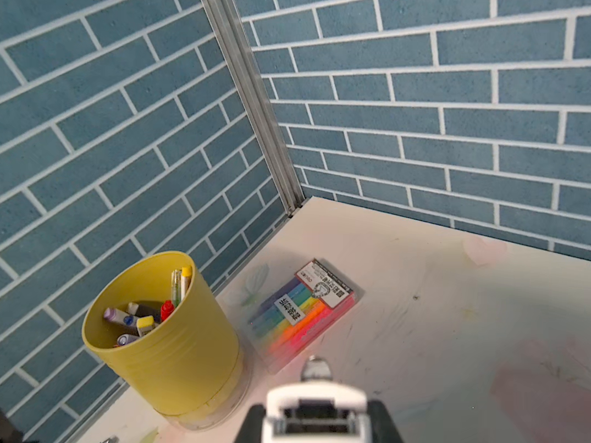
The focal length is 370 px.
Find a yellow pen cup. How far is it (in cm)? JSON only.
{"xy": [187, 365], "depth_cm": 36.1}
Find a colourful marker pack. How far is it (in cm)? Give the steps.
Position in the image: (315, 298)
Edges: (255, 349), (338, 277)
Span in the image = √((338 - 255)² + (349 - 277)²) = 110 px
True span ≈ 14.2 cm
Distance = focal length · true span / span in the image = 370 · 14.2 / 110 = 47.8 cm
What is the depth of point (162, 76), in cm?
52.1
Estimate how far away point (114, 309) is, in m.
0.394
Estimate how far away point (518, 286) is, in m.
0.438
